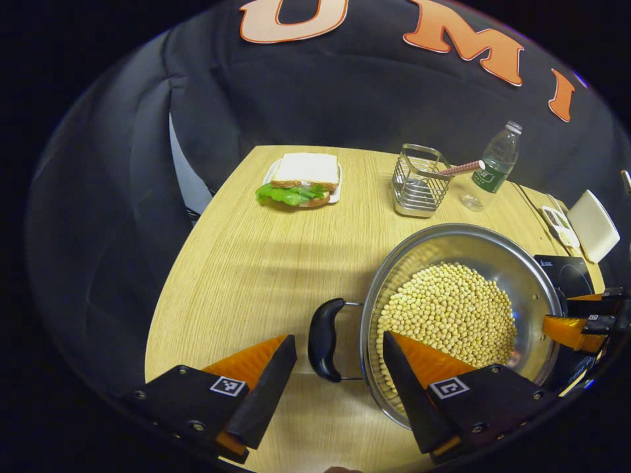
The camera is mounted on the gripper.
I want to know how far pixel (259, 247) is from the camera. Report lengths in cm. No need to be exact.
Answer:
29 cm
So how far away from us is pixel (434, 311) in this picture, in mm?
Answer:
211 mm
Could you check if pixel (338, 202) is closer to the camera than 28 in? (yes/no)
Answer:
yes
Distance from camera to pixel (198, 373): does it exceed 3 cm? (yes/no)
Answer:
yes
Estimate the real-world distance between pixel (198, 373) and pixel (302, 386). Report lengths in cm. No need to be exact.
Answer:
15 cm
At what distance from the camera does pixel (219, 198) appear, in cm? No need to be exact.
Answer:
37 cm
